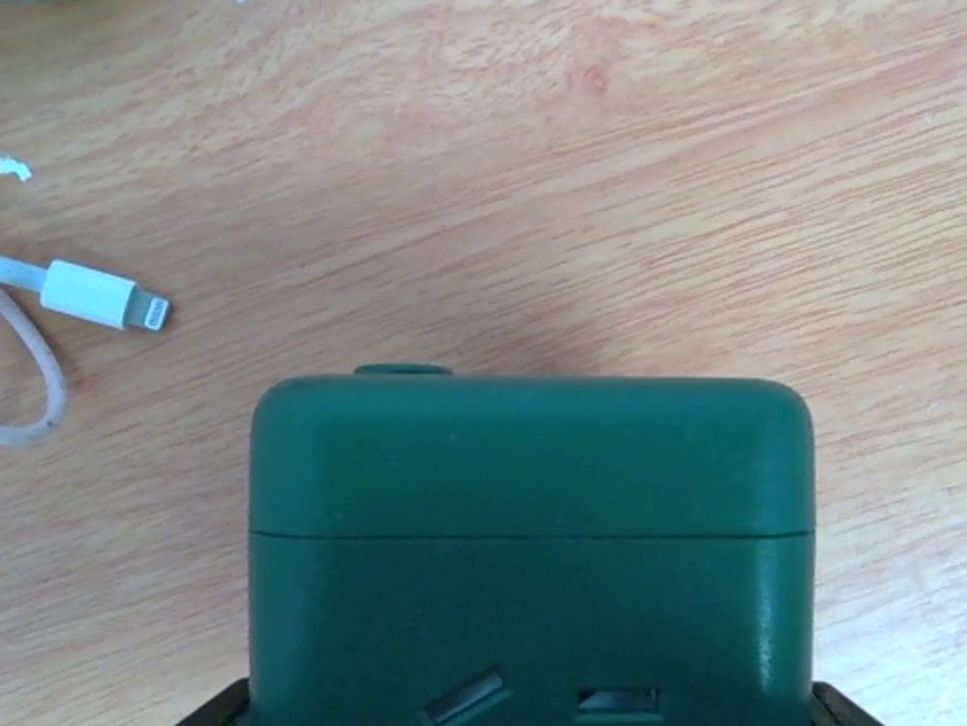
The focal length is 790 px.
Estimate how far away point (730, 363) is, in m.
0.147
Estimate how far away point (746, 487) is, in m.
0.073
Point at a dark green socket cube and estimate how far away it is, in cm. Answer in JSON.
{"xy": [531, 552], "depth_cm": 7.2}
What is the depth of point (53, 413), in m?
0.137
